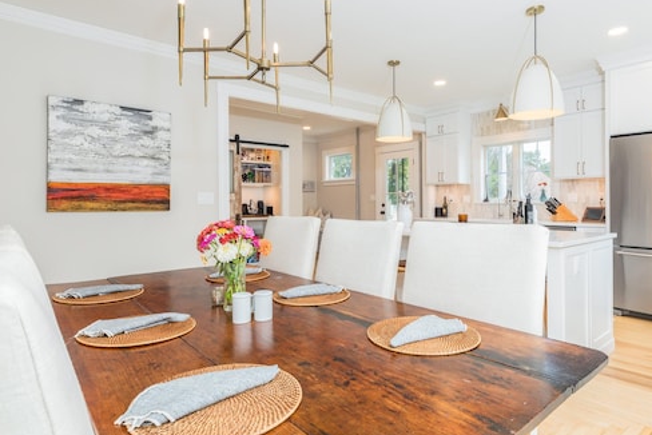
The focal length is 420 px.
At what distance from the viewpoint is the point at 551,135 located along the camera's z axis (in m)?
4.85

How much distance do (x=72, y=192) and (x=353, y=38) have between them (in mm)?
2483

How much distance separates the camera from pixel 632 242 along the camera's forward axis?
373cm

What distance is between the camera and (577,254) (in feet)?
8.47

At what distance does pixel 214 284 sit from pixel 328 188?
6.34m

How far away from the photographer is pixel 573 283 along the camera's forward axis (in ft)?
8.40

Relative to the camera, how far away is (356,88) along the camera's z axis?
193 inches

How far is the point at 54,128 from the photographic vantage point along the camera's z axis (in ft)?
10.2

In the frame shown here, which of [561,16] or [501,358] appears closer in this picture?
[501,358]

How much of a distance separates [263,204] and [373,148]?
2111 millimetres

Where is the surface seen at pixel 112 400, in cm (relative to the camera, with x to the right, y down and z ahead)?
(-42, 36, 87)

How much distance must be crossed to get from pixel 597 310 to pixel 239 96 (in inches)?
134

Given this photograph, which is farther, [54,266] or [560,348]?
[54,266]

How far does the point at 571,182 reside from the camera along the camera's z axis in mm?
4763

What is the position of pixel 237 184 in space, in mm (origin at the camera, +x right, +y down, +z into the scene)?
(-1299, -495, 6237)

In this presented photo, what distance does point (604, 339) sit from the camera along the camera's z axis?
288cm

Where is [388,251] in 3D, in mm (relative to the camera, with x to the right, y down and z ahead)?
(290, 154, 1951)

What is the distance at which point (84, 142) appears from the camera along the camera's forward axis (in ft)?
10.6

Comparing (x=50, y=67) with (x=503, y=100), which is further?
(x=503, y=100)

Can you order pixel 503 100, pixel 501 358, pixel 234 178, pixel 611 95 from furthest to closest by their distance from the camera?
pixel 234 178 > pixel 503 100 > pixel 611 95 > pixel 501 358

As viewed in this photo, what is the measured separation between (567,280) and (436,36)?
2141mm

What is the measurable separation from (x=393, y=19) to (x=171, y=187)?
227 cm

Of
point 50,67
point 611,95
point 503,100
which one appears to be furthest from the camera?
point 503,100
